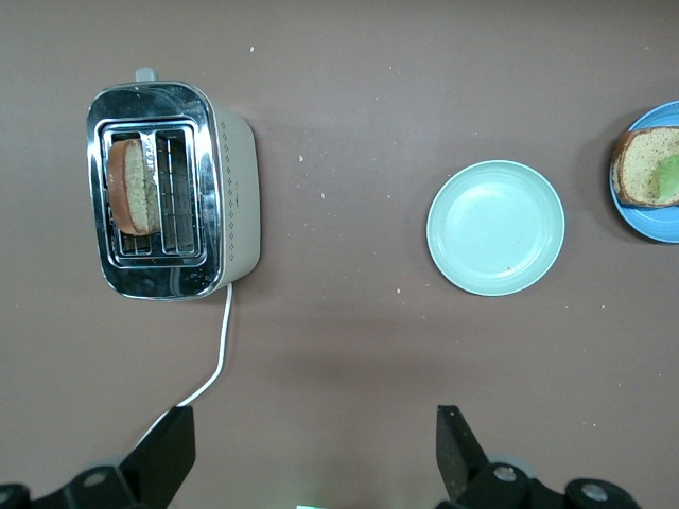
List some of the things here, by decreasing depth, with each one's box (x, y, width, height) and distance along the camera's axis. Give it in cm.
1. blue plate: [426, 160, 138, 136], 60.9 cm
2. bread slice: [612, 127, 67, 81], 55.5 cm
3. silver toaster: [87, 69, 174, 231], 45.3 cm
4. bread slice: [107, 139, 53, 96], 42.9 cm

